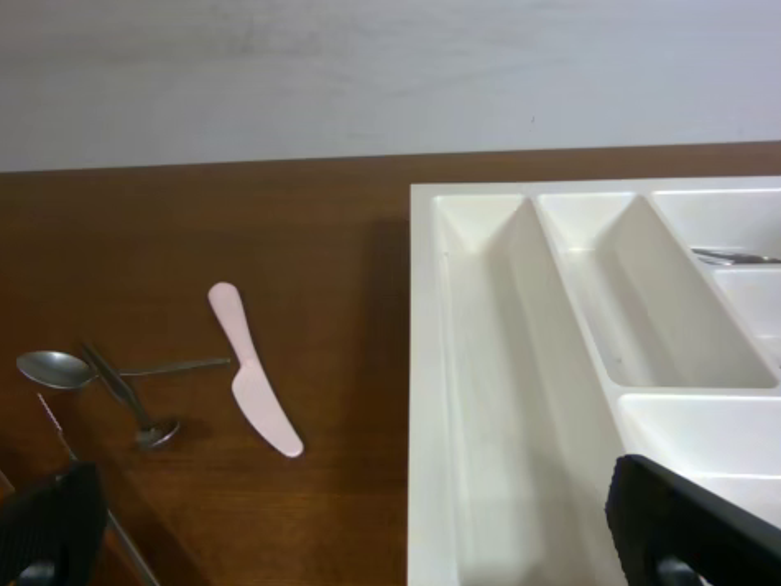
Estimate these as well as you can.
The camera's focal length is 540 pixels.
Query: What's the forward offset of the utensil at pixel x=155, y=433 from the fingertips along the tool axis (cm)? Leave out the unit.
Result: 16.7
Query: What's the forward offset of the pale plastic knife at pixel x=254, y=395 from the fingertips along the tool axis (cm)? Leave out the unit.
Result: 19.2
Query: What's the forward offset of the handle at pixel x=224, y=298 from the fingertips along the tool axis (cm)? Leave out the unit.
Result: 29.0
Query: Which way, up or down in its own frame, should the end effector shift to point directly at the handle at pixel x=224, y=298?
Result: down
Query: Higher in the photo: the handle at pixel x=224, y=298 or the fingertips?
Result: the handle at pixel x=224, y=298
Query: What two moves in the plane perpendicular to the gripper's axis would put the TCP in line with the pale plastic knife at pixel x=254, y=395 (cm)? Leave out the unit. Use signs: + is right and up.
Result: -6.5, -12.3
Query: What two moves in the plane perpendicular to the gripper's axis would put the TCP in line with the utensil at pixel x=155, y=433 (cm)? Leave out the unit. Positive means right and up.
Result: -11.7, -13.0
